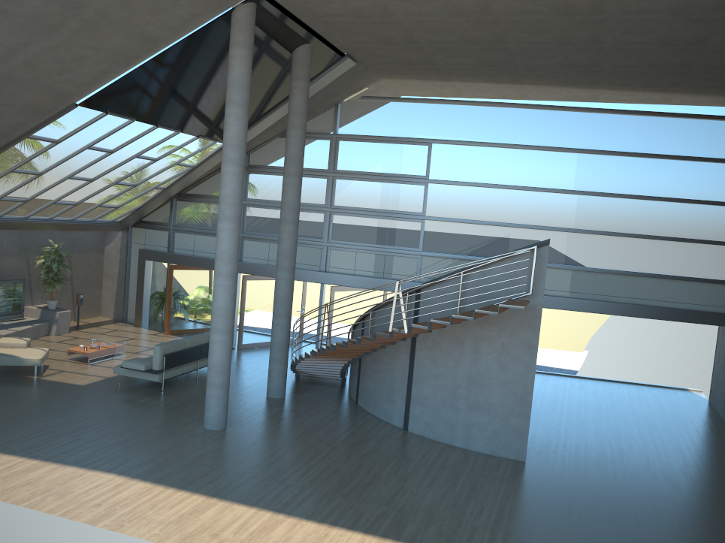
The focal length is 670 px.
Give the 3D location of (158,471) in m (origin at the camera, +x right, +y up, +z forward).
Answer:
(-2.80, -2.75, 9.19)

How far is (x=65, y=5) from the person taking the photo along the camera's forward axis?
8.96 m

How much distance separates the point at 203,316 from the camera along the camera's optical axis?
762 inches

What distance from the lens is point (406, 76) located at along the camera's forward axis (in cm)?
1576

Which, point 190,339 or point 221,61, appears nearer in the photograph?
point 221,61

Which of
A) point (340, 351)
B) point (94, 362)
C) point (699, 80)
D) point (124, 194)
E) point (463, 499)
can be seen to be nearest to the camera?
point (463, 499)

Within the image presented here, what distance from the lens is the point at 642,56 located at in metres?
12.3

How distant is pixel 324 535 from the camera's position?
7.75 m

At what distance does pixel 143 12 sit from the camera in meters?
9.79

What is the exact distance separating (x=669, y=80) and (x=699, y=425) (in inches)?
286

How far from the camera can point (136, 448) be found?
9945 millimetres

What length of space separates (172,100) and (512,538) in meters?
9.80

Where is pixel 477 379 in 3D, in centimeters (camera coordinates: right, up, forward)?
(191, -179, 1102)

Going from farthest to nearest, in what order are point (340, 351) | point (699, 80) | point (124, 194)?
1. point (124, 194)
2. point (699, 80)
3. point (340, 351)

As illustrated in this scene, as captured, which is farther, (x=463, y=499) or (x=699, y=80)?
(x=699, y=80)

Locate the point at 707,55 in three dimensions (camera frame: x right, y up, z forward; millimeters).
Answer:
(6131, 3847, 11810)

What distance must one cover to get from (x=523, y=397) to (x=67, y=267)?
12915 mm

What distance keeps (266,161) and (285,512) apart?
11.1 m

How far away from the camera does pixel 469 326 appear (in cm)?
1107

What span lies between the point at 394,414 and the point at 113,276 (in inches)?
466

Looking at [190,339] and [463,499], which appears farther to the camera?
[190,339]

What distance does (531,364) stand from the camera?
10.7 meters

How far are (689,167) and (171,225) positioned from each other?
44.3 feet
